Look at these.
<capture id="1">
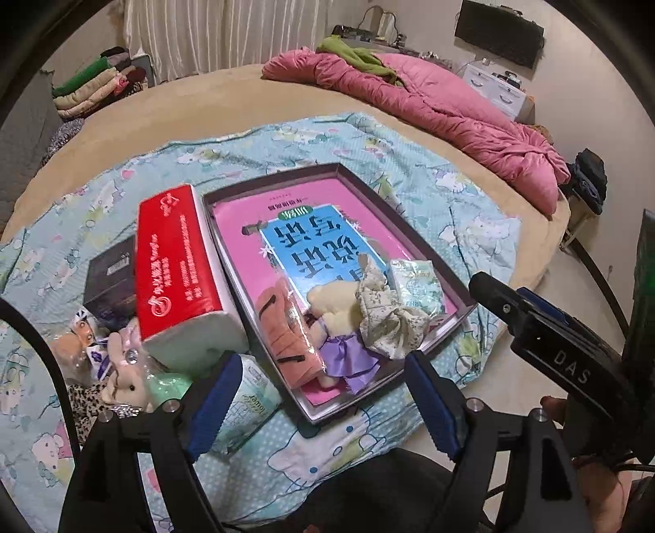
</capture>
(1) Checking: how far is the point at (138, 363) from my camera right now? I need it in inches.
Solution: approx. 6.8 inches
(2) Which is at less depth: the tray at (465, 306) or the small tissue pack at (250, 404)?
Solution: the small tissue pack
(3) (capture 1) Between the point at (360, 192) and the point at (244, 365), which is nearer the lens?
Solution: the point at (244, 365)
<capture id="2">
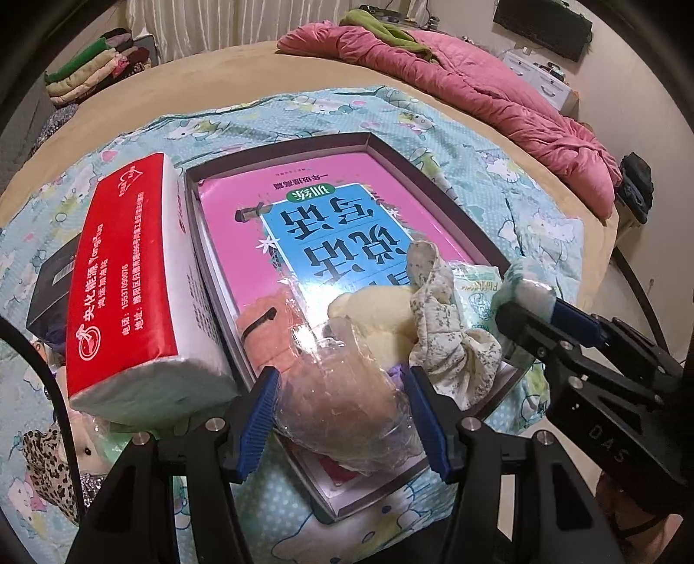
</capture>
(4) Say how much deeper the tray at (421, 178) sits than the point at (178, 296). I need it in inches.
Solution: approx. 6.0 inches
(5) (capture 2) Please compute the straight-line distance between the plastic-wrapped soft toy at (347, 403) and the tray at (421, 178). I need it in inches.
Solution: approx. 9.8 inches
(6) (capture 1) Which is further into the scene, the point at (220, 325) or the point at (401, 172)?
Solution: the point at (401, 172)
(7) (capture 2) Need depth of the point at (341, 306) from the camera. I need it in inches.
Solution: approx. 6.1 inches
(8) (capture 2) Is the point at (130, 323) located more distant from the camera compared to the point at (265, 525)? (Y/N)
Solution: N
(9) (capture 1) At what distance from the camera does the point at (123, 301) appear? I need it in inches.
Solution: approx. 7.7 inches
